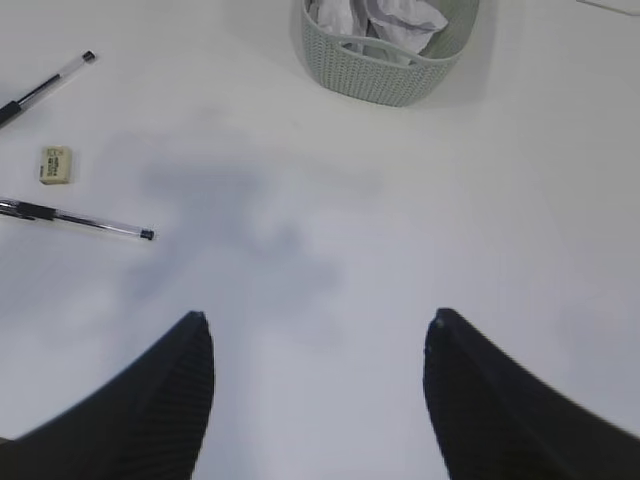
EE-frame delta to the basket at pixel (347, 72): 35 millimetres to the right, 12 millimetres up and 362 millimetres forward.
the eraser at pixel (56, 157) left-right relation to gripper: Left.
gripper lateral delta to the pen at pixel (16, 209): 246 millimetres to the left.
the eraser at pixel (56, 157) distance along gripper axis: 320 millimetres.
the pen at pixel (16, 209) offset from the jaw tips along pointing direction: 288 millimetres.
